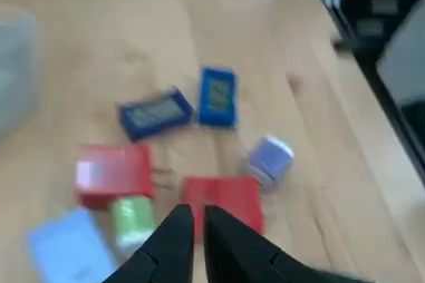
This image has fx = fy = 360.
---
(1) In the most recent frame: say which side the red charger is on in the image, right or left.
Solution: left
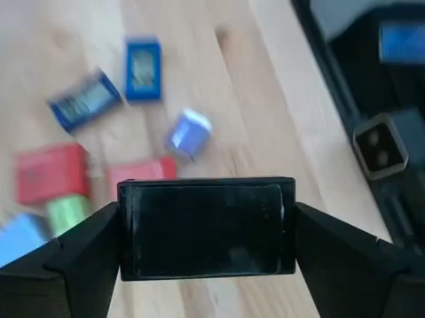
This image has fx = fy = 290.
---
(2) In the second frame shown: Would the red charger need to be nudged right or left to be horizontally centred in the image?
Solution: right
